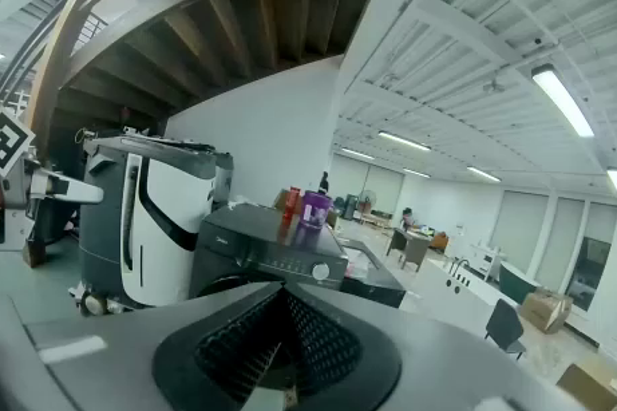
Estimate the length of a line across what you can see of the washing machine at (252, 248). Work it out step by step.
True span ≈ 59.6 cm
Edge pixels: (196, 251), (339, 244)
Span in pixels = √((339 - 196)² + (251 - 244)²) = 143 px
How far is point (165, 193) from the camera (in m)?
0.84
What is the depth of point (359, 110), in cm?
360.5
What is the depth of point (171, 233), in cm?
87.5
